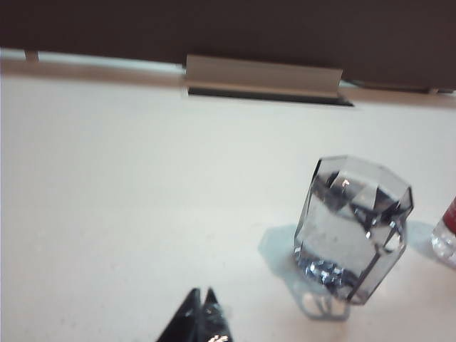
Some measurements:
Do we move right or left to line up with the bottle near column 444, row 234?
Right, I think.

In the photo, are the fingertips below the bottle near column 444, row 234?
Yes.

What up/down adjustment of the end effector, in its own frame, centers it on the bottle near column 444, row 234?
The gripper should go 0.148 metres down.

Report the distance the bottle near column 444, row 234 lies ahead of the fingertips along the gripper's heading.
Close to 0.209 metres.

